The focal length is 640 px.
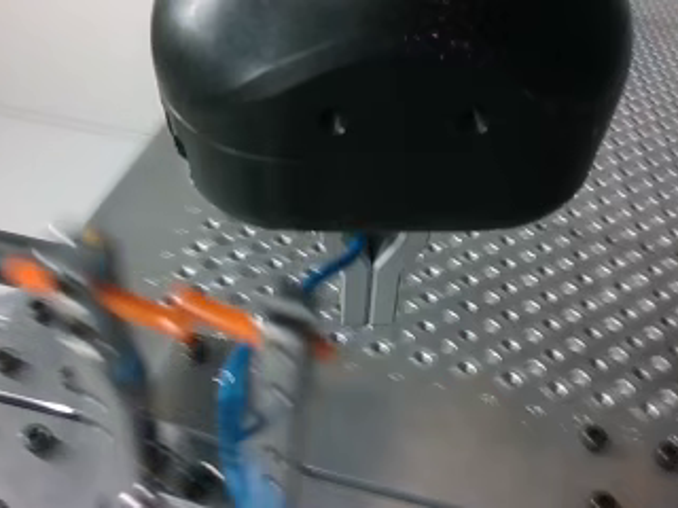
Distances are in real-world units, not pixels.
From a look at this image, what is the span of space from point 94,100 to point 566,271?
149.9 centimetres

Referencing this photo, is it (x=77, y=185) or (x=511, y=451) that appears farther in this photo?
(x=77, y=185)

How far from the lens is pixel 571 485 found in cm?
25.5

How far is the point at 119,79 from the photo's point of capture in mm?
1548

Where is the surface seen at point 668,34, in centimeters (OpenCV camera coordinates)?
(32.5, -21.6, 65.5)

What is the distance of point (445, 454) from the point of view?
10.17 inches

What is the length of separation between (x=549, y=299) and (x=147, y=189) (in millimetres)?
228

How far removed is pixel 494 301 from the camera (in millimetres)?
332

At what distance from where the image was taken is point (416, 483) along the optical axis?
0.811 feet

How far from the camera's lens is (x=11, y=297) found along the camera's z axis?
31.1cm

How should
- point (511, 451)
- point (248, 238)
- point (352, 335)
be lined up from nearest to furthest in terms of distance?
point (511, 451)
point (352, 335)
point (248, 238)

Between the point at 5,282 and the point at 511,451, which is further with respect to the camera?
the point at 5,282

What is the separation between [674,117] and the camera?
514mm

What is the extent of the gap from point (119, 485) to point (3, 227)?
4.360 ft

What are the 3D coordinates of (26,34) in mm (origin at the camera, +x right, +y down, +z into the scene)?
(-735, -515, 1509)

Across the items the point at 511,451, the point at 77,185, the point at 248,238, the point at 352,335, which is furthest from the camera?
the point at 77,185

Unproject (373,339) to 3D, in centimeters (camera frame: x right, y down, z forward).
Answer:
(1.6, 4.0, 30.0)

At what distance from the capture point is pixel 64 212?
143.8cm

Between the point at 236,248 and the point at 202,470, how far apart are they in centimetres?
13.1

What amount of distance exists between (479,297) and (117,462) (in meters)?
0.19

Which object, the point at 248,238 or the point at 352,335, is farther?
the point at 248,238

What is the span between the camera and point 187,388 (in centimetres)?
26.1

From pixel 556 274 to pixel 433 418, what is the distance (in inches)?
4.96
